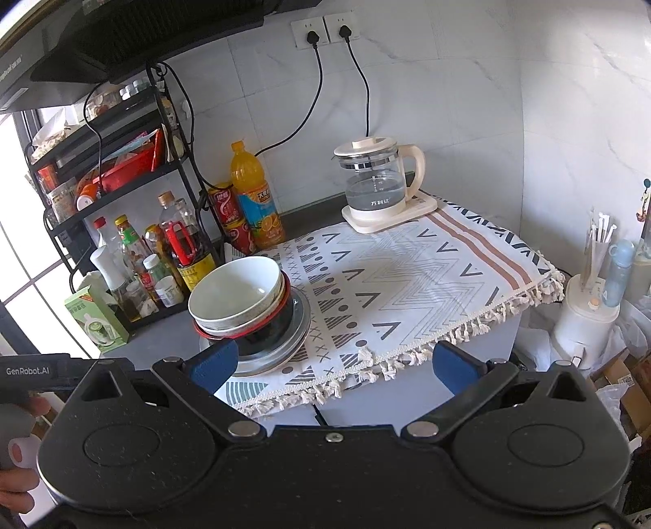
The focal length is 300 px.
Set the gripper width for the orange juice bottle: how wide is it?
(a) 7.8 centimetres
(b) 3.0 centimetres
(c) 4.8 centimetres
(a) 7.8 centimetres
Looking at this photo, what's the depth of the orange juice bottle?
(a) 67.8 centimetres
(b) 42.6 centimetres
(a) 67.8 centimetres
